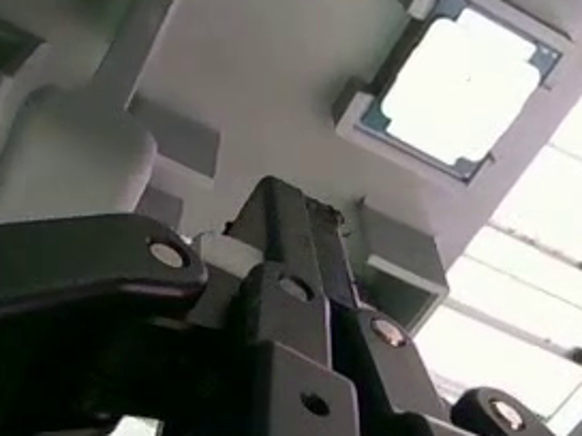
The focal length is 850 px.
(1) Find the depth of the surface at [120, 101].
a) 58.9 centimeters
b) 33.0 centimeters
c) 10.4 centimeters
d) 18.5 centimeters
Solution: d)
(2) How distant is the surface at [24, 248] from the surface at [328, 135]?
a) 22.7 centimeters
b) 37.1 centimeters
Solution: a)
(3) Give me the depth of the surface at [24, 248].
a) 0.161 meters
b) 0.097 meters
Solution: b)
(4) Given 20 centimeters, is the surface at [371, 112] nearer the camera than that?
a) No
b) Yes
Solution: a)
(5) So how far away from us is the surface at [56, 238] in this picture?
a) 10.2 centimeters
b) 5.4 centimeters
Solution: a)
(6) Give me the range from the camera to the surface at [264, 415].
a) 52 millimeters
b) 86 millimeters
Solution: b)
